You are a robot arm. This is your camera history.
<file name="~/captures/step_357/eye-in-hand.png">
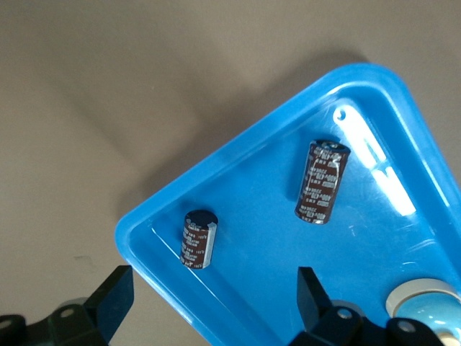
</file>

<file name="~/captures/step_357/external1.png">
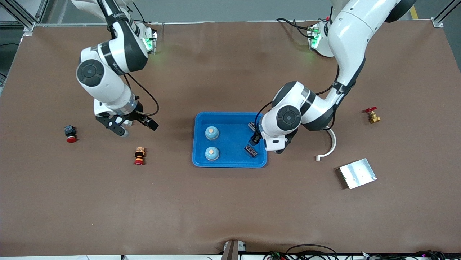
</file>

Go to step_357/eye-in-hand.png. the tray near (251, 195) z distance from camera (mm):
247
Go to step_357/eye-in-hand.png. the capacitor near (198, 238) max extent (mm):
52
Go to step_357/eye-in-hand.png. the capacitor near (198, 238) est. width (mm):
26
